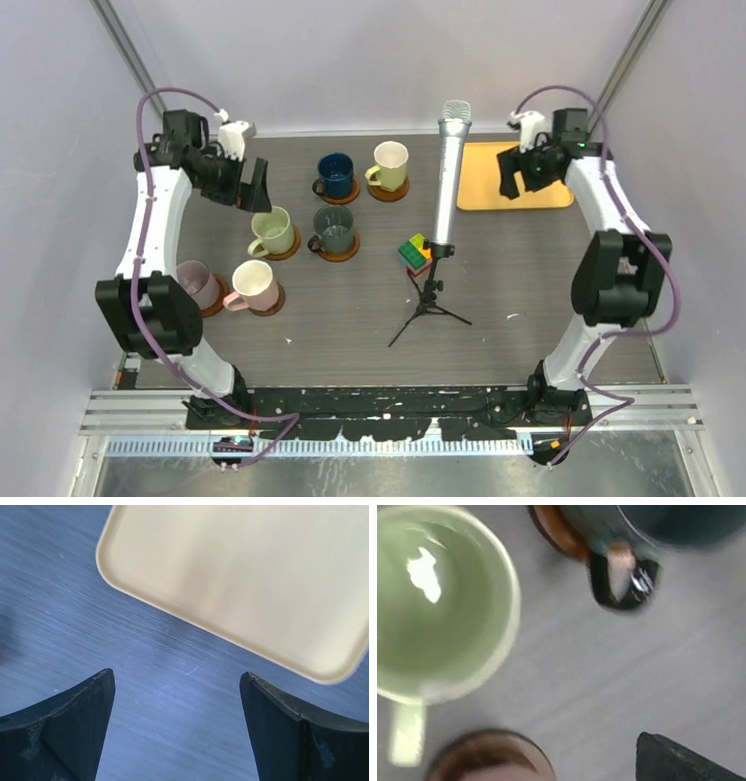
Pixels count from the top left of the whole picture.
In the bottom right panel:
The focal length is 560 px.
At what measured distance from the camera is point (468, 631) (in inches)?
11.48

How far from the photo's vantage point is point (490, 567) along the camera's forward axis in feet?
0.848

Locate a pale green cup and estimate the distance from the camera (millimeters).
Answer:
(419, 602), 321 millimeters

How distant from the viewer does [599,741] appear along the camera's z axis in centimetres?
39.1

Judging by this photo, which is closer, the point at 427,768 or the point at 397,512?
the point at 397,512

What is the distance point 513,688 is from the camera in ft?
1.189

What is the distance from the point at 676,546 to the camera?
11.25 inches

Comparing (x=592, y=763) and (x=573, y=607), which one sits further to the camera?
(x=592, y=763)

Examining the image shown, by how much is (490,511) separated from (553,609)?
0.073 meters

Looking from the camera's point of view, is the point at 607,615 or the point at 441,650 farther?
the point at 607,615

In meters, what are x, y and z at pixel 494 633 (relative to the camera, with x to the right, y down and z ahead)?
(-0.032, -0.004, 0.262)

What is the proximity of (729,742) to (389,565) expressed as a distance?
0.274m

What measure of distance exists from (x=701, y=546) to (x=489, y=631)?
0.111 metres

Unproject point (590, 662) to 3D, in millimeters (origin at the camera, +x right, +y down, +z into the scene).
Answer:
(18, 13, 378)

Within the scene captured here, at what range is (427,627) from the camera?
0.323 m

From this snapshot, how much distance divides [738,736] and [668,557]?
145 mm

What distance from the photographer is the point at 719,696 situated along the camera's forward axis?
0.417 meters

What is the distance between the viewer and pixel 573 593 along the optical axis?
14.40 inches
